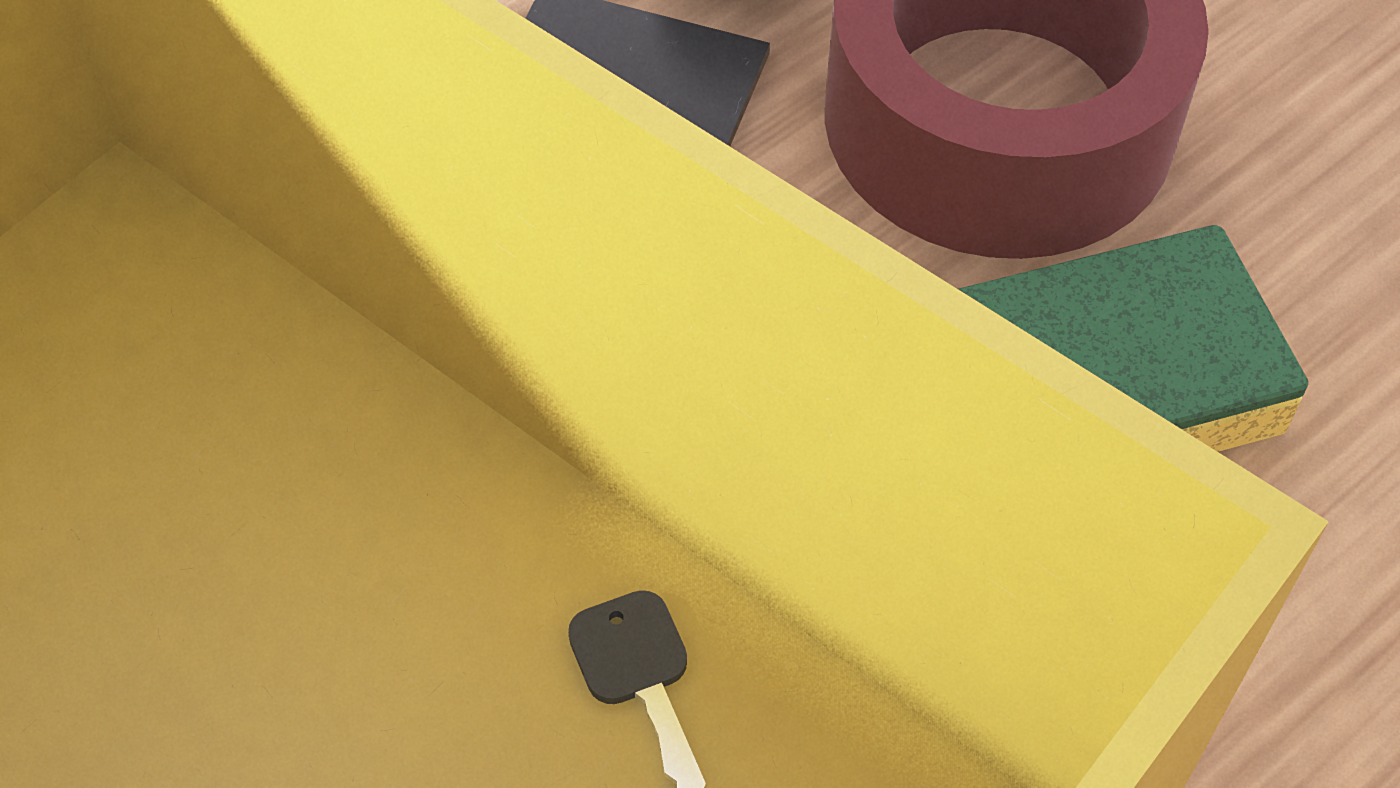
[request] From the camera, how far is the key at (638, 669)?
A. 903 mm B. 536 mm
[reply] B
[request] How far apart, point to point, are pixel (393, 755) and the key at (638, 669)?
A. 39 mm B. 67 mm
[reply] B
[request] In terms of depth, which comes first from the camera: pixel (443, 171) or pixel (1155, 136)?
A. pixel (443, 171) B. pixel (1155, 136)
[reply] A
[request] At what distance from the camera does pixel (887, 652) appear?
A. 4026 mm B. 1029 mm C. 2036 mm D. 521 mm
[reply] D
